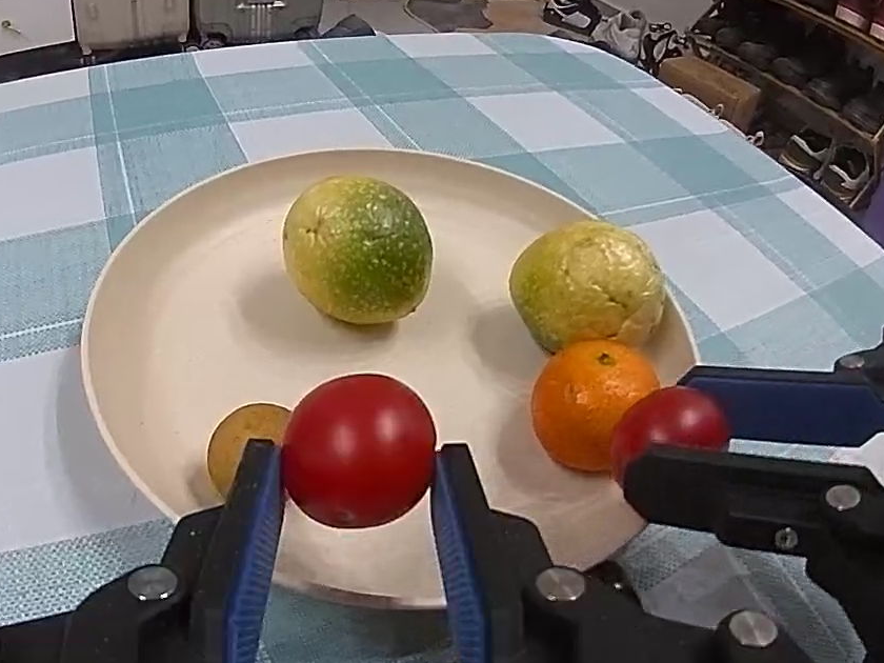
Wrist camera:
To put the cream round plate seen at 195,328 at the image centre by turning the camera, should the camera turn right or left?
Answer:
left
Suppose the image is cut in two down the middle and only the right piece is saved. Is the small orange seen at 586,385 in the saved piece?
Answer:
yes
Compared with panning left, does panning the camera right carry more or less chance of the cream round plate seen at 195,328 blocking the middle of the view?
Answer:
less
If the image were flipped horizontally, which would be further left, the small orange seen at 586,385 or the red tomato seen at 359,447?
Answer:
the small orange
